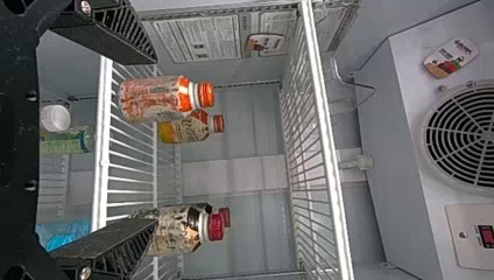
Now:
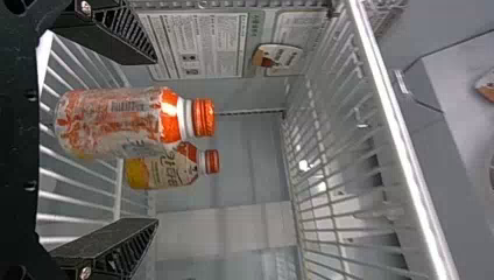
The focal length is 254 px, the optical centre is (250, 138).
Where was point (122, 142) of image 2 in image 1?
[157, 112]
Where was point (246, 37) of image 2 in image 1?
[239, 31]
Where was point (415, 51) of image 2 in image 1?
[382, 33]
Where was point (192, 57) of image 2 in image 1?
[201, 46]
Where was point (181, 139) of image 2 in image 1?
[192, 109]
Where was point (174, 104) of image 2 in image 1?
[187, 87]
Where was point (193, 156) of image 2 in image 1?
[205, 120]
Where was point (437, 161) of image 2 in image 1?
[393, 123]
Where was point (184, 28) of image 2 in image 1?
[193, 28]
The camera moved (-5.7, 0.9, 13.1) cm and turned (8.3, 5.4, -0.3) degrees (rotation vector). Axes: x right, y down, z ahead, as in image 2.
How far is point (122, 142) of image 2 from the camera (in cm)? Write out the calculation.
Same point in image 1: (157, 112)
Lens distortion: small
With the camera's turn undone = (157, 112) rotated by (-8.3, -5.4, 0.3) degrees = (129, 148)
Disparity in x = 129 - 122 = 7 px, too small to triangulate
Depth by eye ≈ 21.2 cm
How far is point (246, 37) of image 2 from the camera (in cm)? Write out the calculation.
Same point in image 1: (239, 31)
Lens distortion: small
With the camera's turn undone = (239, 31) rotated by (-8.3, -5.4, 0.3) degrees = (216, 71)
Disparity in y = 71 - 37 = 34 px
Pixels from centre = 71 - 138 = -67 px
Depth = (focal length · move down - pixels from centre · move ahead) / disparity = (254 · 0.9 - (-67) · 13.1) / 34 = (228.6 - (-877.7)) / 34 = 1106.3 / 34 = 32.5 cm
